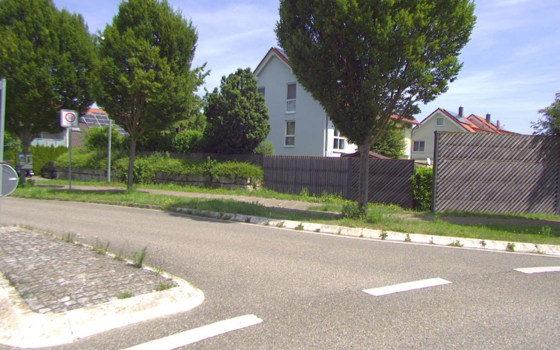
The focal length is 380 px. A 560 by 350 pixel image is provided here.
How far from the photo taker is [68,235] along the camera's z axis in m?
7.50

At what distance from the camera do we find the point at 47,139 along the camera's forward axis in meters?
46.4

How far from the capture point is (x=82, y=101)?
65.6ft

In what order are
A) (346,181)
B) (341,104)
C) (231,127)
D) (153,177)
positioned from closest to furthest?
1. (341,104)
2. (346,181)
3. (231,127)
4. (153,177)

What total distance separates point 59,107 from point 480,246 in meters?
18.9

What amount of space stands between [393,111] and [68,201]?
12.0 metres

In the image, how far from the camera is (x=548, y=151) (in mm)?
14003

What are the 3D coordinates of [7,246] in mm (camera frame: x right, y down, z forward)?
(-4095, 1036, 5673)

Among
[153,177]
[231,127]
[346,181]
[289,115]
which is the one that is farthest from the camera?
[289,115]

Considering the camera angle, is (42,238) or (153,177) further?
(153,177)

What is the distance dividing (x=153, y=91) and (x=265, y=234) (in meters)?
8.92

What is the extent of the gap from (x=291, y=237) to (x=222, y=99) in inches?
533

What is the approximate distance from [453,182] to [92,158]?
2184cm

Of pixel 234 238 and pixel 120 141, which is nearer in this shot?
pixel 234 238

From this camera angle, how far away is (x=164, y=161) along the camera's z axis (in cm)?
2253

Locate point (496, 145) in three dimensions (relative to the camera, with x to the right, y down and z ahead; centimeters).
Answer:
(784, -102, 1374)

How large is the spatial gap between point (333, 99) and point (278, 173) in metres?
10.6

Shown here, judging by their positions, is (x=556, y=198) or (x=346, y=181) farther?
(x=346, y=181)

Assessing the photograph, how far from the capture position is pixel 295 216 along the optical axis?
1010 centimetres

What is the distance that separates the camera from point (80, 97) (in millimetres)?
18829

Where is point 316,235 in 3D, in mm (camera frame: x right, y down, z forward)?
(819, 1289, 8406)

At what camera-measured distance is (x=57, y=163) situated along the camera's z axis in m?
27.2

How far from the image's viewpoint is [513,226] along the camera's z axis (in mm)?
9794
